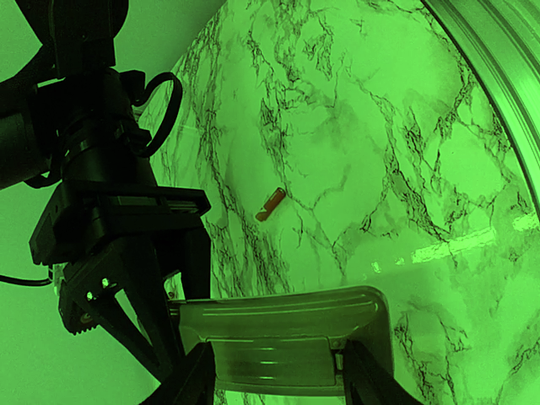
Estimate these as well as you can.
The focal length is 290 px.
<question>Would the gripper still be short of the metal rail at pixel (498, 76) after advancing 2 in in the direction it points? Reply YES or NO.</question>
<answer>YES</answer>
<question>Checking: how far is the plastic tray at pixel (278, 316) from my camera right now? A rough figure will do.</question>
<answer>roughly 4 in</answer>
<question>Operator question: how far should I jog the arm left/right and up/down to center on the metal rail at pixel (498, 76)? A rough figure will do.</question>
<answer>6 in to the right and 4 in up</answer>
